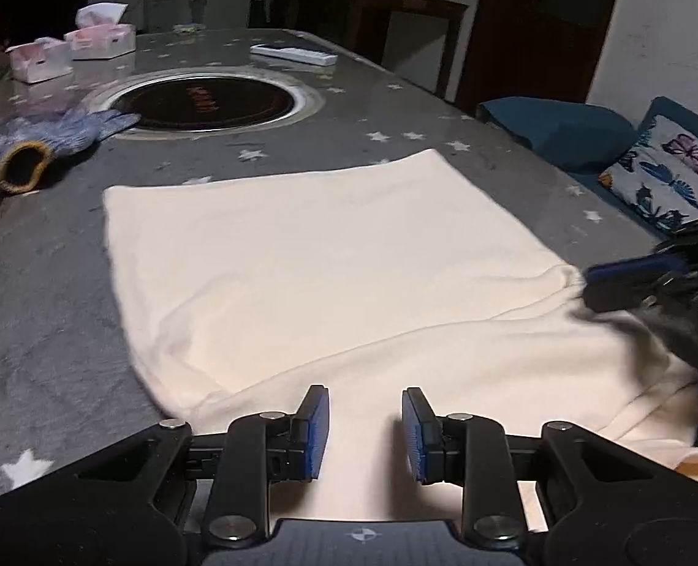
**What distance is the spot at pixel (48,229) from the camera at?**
0.267 m

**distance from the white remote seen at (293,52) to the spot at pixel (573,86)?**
1.781 m

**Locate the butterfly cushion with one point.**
(676,178)

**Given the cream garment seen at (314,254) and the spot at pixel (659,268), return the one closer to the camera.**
the spot at pixel (659,268)

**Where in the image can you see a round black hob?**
(207,104)

